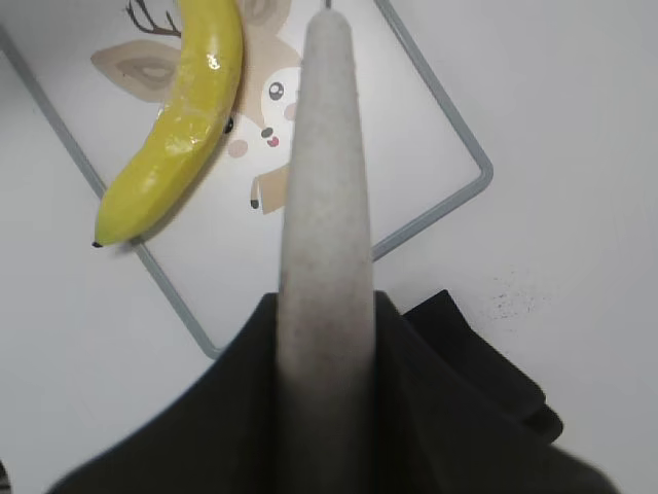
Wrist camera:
camera to the point at (52, 442) distance pls
a) 0.21 m
b) 0.08 m
c) 0.13 m
d) 0.34 m
-> d)
Looking at this photo, what's the depth of the point at (239, 51)?
a) 0.30 m
b) 0.06 m
c) 0.18 m
d) 0.11 m
-> a)
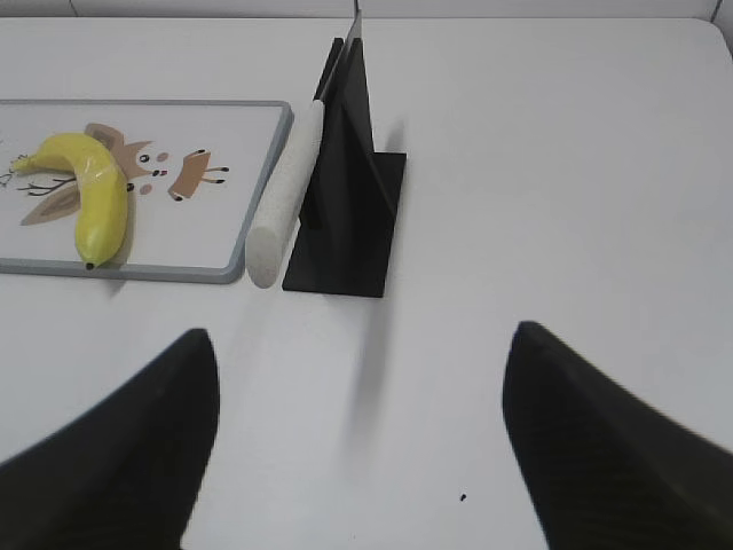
camera to the point at (150, 316) distance pls
a) 4.20 m
b) 1.96 m
c) 0.43 m
d) 0.91 m
-> c)
Looking at this photo, what's the depth of the point at (449, 463)?
a) 0.08 m
b) 0.13 m
c) 0.34 m
d) 0.21 m
-> c)
